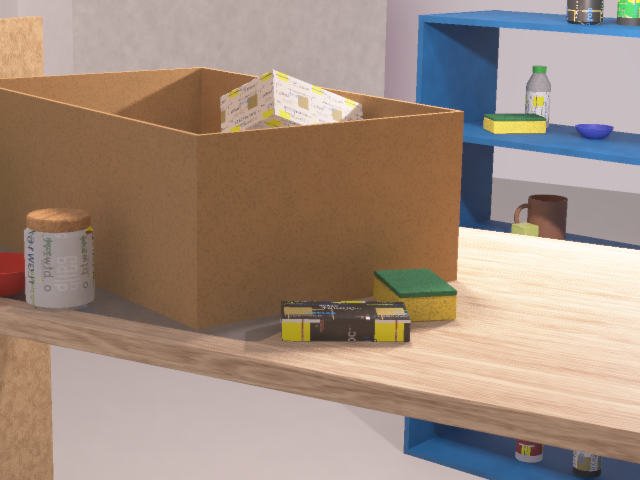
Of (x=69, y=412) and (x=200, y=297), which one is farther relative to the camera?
(x=69, y=412)

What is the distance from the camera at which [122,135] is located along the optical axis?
1.653 metres

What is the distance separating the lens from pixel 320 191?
164.7cm

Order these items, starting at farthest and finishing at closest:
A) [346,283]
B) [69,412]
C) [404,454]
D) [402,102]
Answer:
[69,412], [404,454], [402,102], [346,283]

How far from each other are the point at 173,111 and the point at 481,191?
3.670 feet

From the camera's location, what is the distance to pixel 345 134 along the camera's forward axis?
165.4 centimetres

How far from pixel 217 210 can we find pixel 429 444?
1.662 metres

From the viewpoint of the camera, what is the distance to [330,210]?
1662mm

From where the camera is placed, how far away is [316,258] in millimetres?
1662

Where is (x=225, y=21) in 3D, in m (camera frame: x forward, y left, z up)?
(6.176, 0.417, 0.964)

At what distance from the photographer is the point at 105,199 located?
5.594ft

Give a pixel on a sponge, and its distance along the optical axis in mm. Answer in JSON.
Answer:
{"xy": [417, 293], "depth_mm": 1612}

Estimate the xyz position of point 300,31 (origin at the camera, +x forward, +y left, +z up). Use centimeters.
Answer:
(658.1, 9.2, 98.0)

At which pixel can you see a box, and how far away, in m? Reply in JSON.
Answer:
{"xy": [344, 321], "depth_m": 1.535}

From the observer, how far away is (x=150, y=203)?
1.621 metres

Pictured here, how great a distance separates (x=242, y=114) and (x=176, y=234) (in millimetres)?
277

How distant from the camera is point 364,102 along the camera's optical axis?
1.910 meters

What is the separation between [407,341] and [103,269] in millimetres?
416

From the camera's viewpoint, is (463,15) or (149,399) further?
(149,399)
